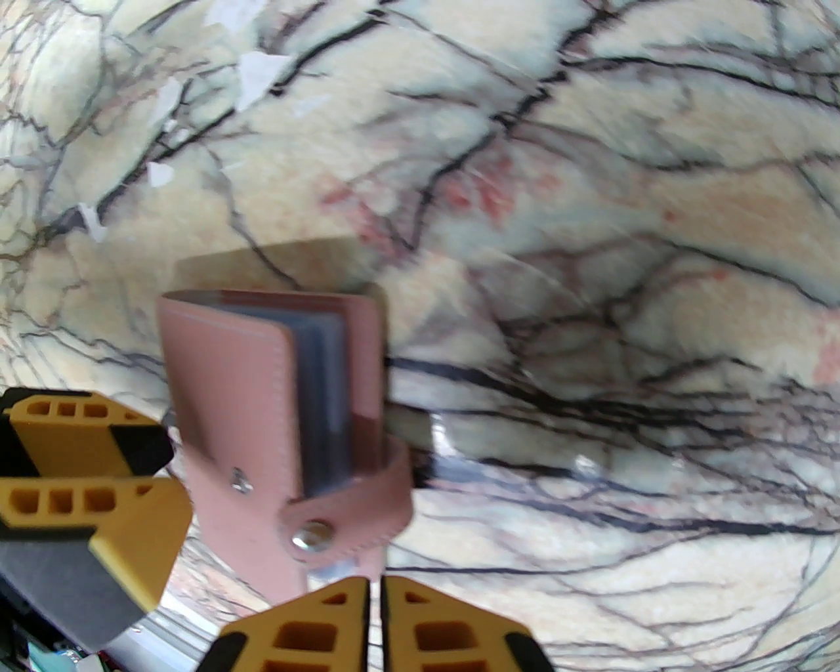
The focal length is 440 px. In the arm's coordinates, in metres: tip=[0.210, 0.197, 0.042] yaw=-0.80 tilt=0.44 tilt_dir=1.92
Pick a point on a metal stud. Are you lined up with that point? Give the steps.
Metal stud: pixel (313, 537)
Where the gripper would land: (442, 466)
Offset right in the picture ≈ -0.025 m
Offset up in the picture ≈ -0.008 m
Picture right, in the arm's axes = (cos(yaw), sin(yaw)) = (cos(-0.80), sin(-0.80)) = (0.697, -0.717)
Picture up, in the arm's axes = (-sin(yaw), cos(yaw)) = (0.717, 0.697)
Move = offset right × picture right + offset up × picture up = -0.025 × (0.697, -0.717) + (-0.008) × (0.717, 0.697) = (-0.023, 0.012) m
Goal = tip + move = (0.210, 0.197) + (-0.023, 0.012) = (0.187, 0.209) m
Distance to move = √((-0.023)² + 0.012²) = 0.026 m
Lined up (within 0.02 m)? 0.026 ≥ 0.02, so no
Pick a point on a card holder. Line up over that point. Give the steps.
Card holder: pixel (231, 351)
Where the gripper would land: (442, 466)
Offset right in the picture ≈ -0.050 m
Offset up in the picture ≈ 0.039 m
Picture right, in the arm's axes = (cos(yaw), sin(yaw)) = (cos(-0.80), sin(-0.80)) = (0.697, -0.717)
Picture up, in the arm's axes = (-sin(yaw), cos(yaw)) = (0.717, 0.697)
Move = offset right × picture right + offset up × picture up = -0.050 × (0.697, -0.717) + 0.039 × (0.717, 0.697) = (-0.007, 0.063) m
Goal = tip + move = (0.210, 0.197) + (-0.007, 0.063) = (0.203, 0.260) m
Distance to move = √((-0.007)² + 0.063²) = 0.063 m
Lined up before moving (within 0.02 m)? 0.063 ≥ 0.02, so no
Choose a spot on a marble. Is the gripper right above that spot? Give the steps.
Marble: pixel (585, 204)
Where the gripper would land: (442, 466)
Offset right in the picture ≈ 0.032 m
Offset up in the picture ≈ 0.076 m
Picture right, in the arm's axes = (cos(yaw), sin(yaw)) = (cos(-0.80), sin(-0.80)) = (0.697, -0.717)
Picture up, in the arm's axes = (-sin(yaw), cos(yaw)) = (0.717, 0.697)
Move = offset right × picture right + offset up × picture up = 0.032 × (0.697, -0.717) + 0.076 × (0.717, 0.697) = (0.077, 0.030) m
Goal = tip + move = (0.210, 0.197) + (0.077, 0.030) = (0.287, 0.227) m
Distance to move = √(0.077² + 0.030²) = 0.083 m
Lined up (within 0.02 m)? 0.083 ≥ 0.02, so no
